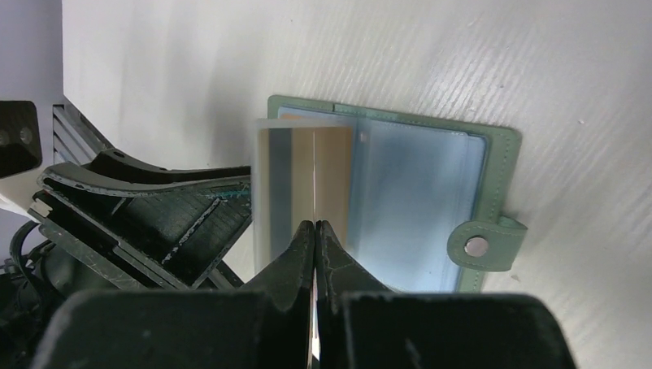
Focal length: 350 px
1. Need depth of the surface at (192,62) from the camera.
approx. 293 millimetres
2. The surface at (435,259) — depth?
approx. 191 millimetres
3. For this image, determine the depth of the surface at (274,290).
approx. 77 millimetres
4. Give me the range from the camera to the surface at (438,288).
approx. 198 millimetres
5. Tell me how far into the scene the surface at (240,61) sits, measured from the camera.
approx. 260 millimetres
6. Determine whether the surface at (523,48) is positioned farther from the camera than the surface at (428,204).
nope
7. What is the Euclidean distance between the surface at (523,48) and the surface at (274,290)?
approx. 150 millimetres
